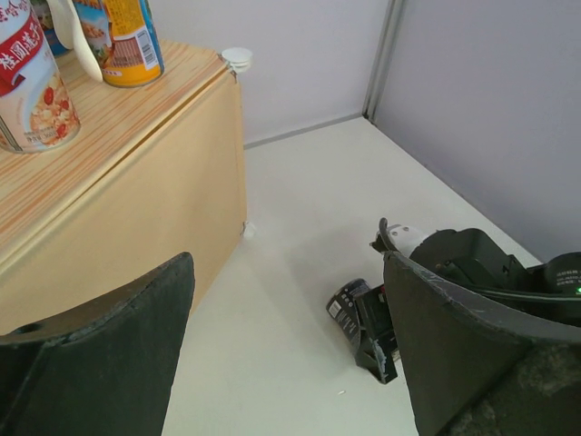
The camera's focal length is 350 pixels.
Prompt: Measure the straight-line distance from the spot at pixel (x=295, y=230) to the spot at pixel (x=69, y=287). Report lengths in inches. Answer in a sentence.
Response: As the crow flies, the spot at pixel (x=295, y=230) to the spot at pixel (x=69, y=287) is 16.8 in.

Prompt: What's the depth to the spot at pixel (x=522, y=208), in inches? Answer in a sentence.
Response: The spot at pixel (x=522, y=208) lies at roughly 27.4 in from the camera.

Prompt: What depth does the camera see the spot at pixel (x=299, y=318) at, in inches? Answer in a sentence.
Response: The distance between the lens and the spot at pixel (x=299, y=318) is 20.9 in.

Prompt: does the spot at pixel (x=563, y=155) sit further than 10 in away from the lens
Response: Yes.

